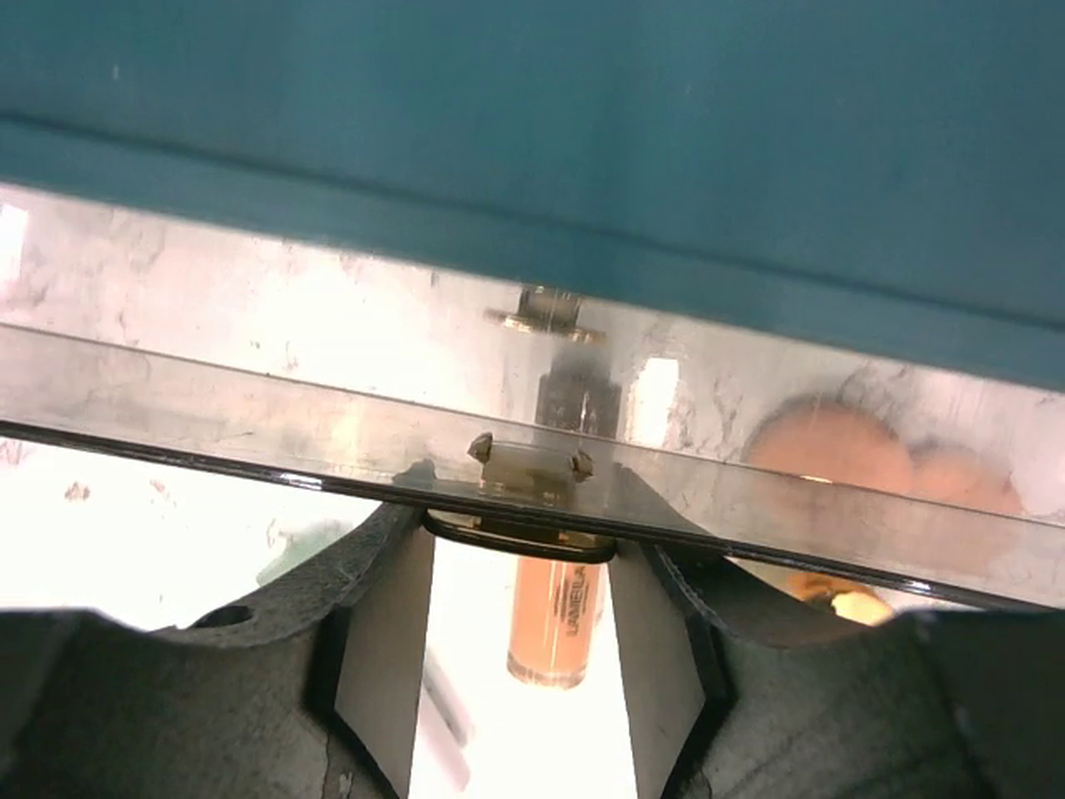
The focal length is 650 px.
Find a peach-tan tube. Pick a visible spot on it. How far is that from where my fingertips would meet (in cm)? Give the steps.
Where the fingertips would meet: pixel (521, 492), depth ~ 14.9 cm
Peach-tan tube: pixel (556, 591), depth ~ 23.6 cm
Ahead = object depth - fingertip depth = 23.6 - 14.9 = 8.7 cm
Right of the fingertips ~ 1.2 cm
Down from the fingertips ~ 4.8 cm
Straight-line distance = sqrt(ahead**2 + right**2 + down**2) = sqrt(8.7**2 + 1.2**2 + 4.8**2) = 10.0 cm
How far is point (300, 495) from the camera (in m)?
0.262
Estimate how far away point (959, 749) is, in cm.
3.4
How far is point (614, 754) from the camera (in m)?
0.279
